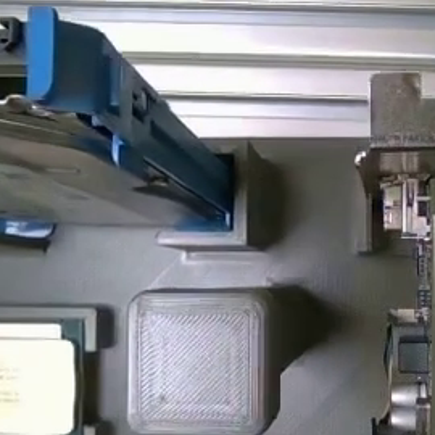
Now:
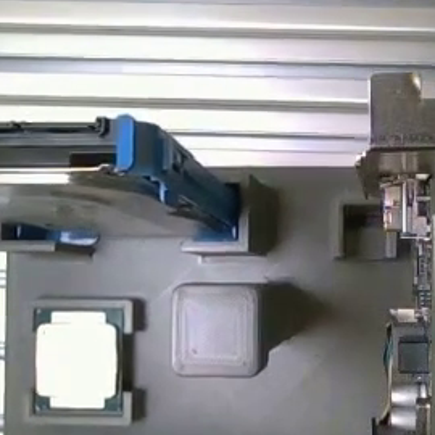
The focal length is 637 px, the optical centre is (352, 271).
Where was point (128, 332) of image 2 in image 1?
[90, 350]
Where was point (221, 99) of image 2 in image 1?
[212, 53]
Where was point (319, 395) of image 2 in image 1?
[338, 430]
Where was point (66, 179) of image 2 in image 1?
out of view
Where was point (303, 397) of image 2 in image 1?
[317, 432]
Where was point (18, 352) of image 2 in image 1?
out of view
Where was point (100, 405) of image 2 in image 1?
out of view
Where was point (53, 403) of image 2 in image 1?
out of view
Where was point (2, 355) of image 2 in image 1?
out of view
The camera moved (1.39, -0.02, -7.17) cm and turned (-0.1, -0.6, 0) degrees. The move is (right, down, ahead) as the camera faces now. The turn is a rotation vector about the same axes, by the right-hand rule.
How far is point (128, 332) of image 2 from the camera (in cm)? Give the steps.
Same point in image 1: (90, 350)
Lens distortion: small
With the camera's turn undone = (90, 350) rotated by (0.1, 0.6, 0) degrees = (98, 349)
Disparity in x = 98 - 128 = -30 px
Pixels from centre = 98 - 352 = -254 px
Depth = (focal length * move right - pixels from centre * move ahead) / disparity = (637 * 1.39 - (-254) * (-7.17)) / (-30) = (885.43 - 1821.18) / (-30) = -935.75 / (-30) = 31.2 cm
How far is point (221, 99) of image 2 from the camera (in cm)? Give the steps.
Same point in image 1: (212, 53)
Lens distortion: small
With the camera's turn undone = (212, 53) rotated by (0.1, 0.6, 0) degrees = (219, 52)
Disparity in y = 52 - 99 = -47 px
Pixels from centre = 52 - 271 = -219 px
Depth = (focal length * move down - pixels from centre * move ahead) / disparity = (637 * (-0.02) - (-219) * (-7.17)) / (-47) = (-12.74 - 1570.23) / (-47) = -1582.97 / (-47) = 33.7 cm
